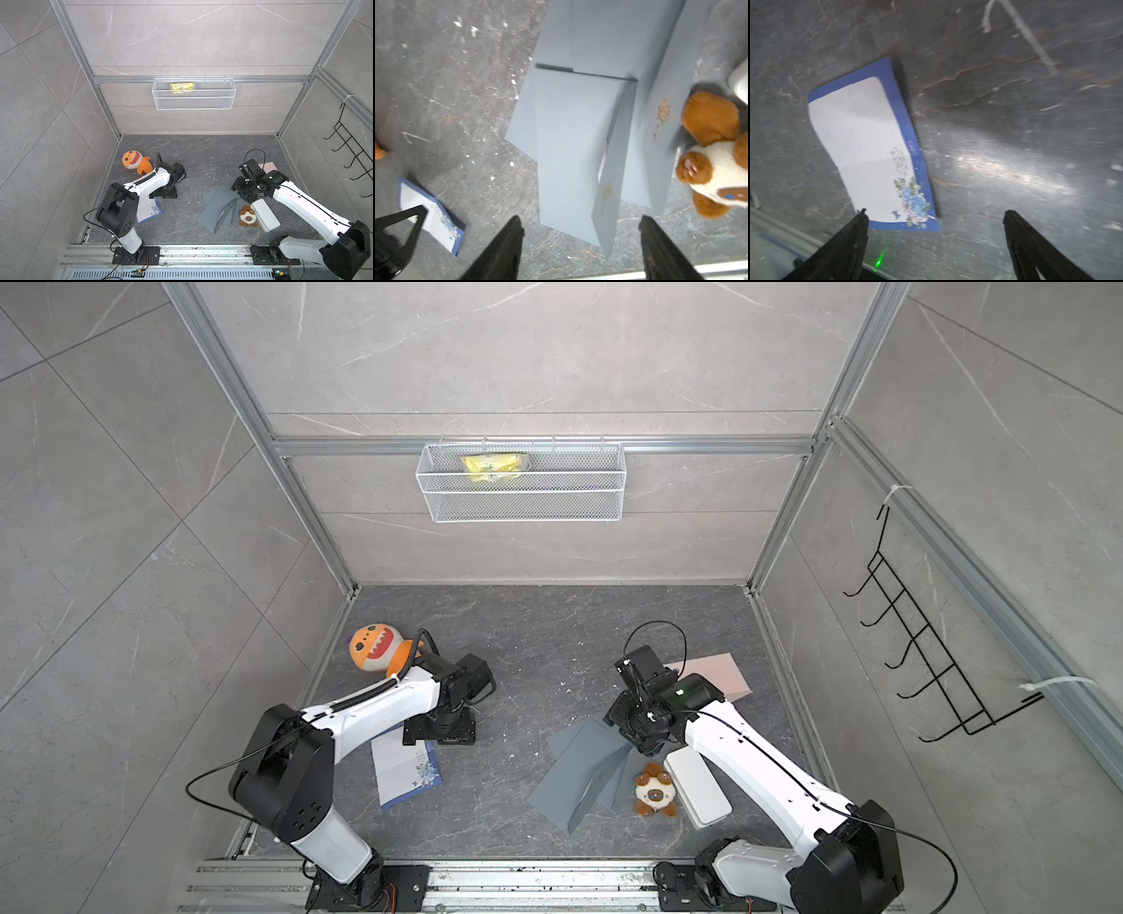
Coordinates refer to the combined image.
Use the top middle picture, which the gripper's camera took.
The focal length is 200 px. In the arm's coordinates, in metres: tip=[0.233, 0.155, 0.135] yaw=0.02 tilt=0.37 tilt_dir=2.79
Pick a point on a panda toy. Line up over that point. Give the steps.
Panda toy: pixel (740, 173)
Spot straight below the gripper: (625, 126)
Error right in the picture ≈ 0.092 m
Error up in the picture ≈ -0.010 m
Picture right, in the arm's axes = (cos(yaw), sin(yaw)) = (cos(0.02), sin(0.02)) = (1.000, 0.020)
Picture up, in the arm's axes = (-sin(yaw), cos(yaw)) = (-0.020, 1.000)
Move = error right · picture right + error up · picture up = 0.092 · (1.000, 0.020) + (-0.010) · (-0.020, 1.000) = (0.092, -0.008) m
Goal = tip + move = (0.233, 0.155) + (0.092, -0.008) = (0.325, 0.147) m
Distance to move = √(0.092² + (-0.008)²) = 0.092 m
Lined up to begin with (within 0.02 m)? 0.092 ≥ 0.02, so no
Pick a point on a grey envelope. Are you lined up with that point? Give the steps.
Grey envelope: pixel (602, 25)
Spot straight below the gripper: (625, 126)
Error right in the picture ≈ -0.028 m
Error up in the picture ≈ 0.090 m
Picture right, in the arm's axes = (cos(yaw), sin(yaw)) = (cos(0.02), sin(0.02)) = (1.000, 0.020)
Picture up, in the arm's axes = (-sin(yaw), cos(yaw)) = (-0.020, 1.000)
Move = error right · picture right + error up · picture up = -0.028 · (1.000, 0.020) + 0.090 · (-0.020, 1.000) = (-0.030, 0.089) m
Goal = tip + move = (0.233, 0.155) + (-0.030, 0.089) = (0.203, 0.244) m
Distance to move = √((-0.030)² + 0.089²) = 0.094 m
Lined up (within 0.02 m)? 0.094 ≥ 0.02, so no
